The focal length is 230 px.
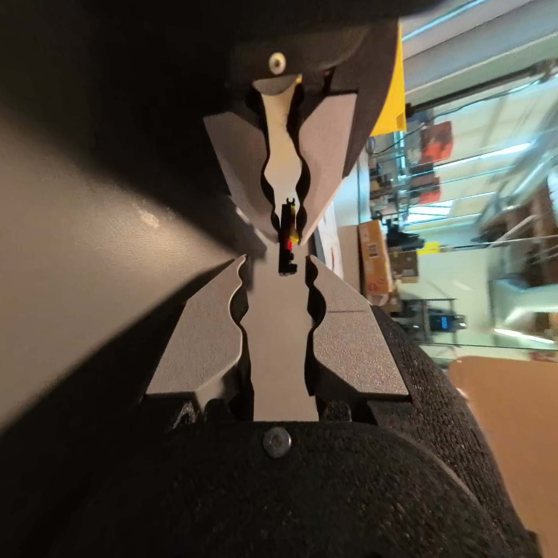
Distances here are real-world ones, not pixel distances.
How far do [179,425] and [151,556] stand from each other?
22 millimetres

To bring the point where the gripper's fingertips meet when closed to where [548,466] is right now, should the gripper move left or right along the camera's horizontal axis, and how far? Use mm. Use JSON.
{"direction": "right", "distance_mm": 428}

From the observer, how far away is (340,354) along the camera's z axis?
0.074 metres

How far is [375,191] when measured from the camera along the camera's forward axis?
4385 millimetres

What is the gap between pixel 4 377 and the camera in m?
0.065

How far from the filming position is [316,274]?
11.5 centimetres

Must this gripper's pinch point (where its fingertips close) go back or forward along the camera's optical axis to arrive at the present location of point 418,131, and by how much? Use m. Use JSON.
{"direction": "forward", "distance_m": 3.065}

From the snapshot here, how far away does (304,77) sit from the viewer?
94 mm

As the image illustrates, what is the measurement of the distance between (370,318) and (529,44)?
3782mm

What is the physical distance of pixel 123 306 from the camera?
0.093m

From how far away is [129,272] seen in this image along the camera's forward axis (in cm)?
9.6

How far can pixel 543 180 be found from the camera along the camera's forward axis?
3.795m

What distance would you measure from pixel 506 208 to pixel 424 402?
677.6cm

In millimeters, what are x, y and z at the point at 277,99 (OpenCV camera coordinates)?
(-2, -179, 234)

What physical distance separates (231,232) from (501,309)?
6769mm

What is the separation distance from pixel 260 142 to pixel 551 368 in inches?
23.99

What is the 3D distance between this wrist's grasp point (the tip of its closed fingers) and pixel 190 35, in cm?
10.5

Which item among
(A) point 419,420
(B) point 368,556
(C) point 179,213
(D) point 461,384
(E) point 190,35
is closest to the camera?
(B) point 368,556

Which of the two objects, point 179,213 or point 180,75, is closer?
point 180,75

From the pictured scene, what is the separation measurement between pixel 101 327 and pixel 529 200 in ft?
21.801

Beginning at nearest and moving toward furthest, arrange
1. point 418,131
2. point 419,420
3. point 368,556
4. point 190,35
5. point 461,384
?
point 368,556, point 419,420, point 190,35, point 461,384, point 418,131

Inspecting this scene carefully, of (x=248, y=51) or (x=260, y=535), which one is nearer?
(x=260, y=535)

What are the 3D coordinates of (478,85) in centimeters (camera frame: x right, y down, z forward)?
(54.3, -52.5, 63.7)

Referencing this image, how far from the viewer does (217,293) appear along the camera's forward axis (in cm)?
10.1

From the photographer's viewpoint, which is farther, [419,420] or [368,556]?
[419,420]

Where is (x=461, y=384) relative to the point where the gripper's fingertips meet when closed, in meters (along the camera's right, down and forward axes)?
(0.332, 0.205, 0.272)

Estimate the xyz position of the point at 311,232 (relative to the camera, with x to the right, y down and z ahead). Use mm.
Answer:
(23, -34, 168)
